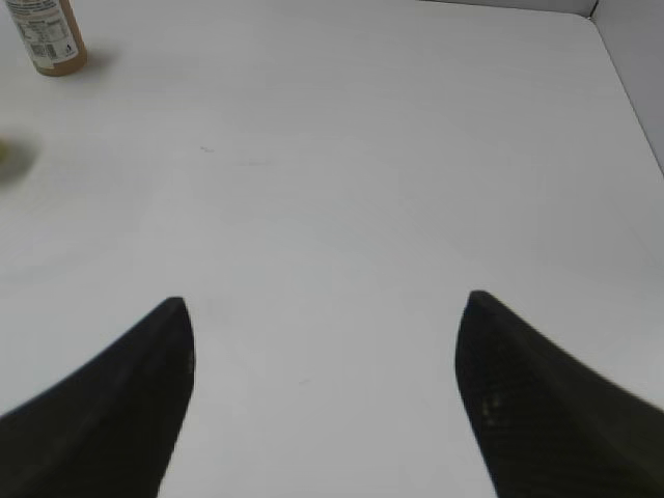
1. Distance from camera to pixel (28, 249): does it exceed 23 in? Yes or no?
No.
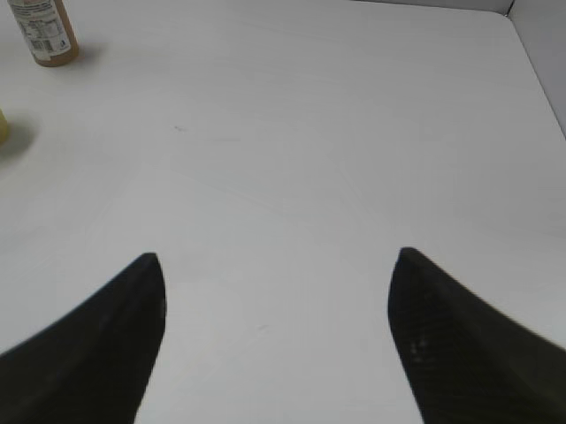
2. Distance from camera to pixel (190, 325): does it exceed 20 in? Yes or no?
No.
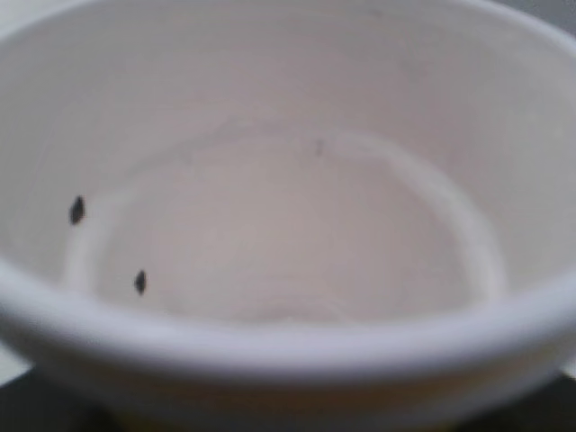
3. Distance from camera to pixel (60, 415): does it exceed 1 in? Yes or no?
Yes.
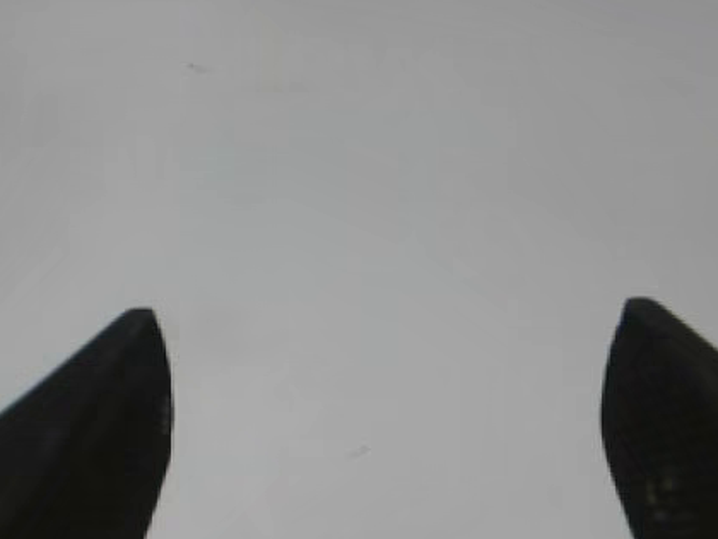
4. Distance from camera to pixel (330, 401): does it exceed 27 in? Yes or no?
No.
